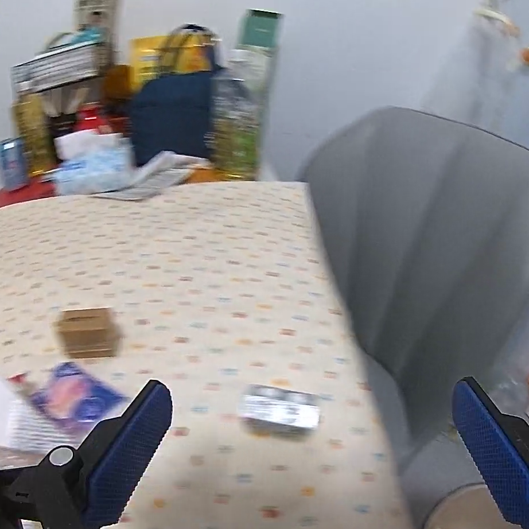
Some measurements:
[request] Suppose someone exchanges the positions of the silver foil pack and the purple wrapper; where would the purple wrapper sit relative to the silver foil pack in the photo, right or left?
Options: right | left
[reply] right
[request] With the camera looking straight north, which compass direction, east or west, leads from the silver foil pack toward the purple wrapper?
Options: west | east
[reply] west
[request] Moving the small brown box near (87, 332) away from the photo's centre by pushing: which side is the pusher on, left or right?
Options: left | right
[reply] right
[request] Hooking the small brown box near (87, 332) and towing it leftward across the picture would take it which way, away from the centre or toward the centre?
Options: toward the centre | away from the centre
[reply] away from the centre
